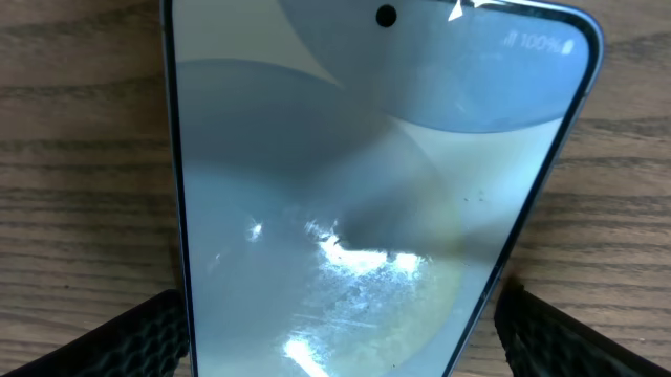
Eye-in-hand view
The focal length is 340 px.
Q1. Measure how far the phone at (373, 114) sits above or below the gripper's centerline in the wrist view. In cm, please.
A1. Approximately 5.6 cm up.

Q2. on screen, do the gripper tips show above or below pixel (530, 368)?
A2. In the picture, the gripper tips are above pixel (530, 368).

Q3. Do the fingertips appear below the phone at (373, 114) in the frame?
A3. Yes.

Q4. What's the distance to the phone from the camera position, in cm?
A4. Somewhere near 6.6 cm.

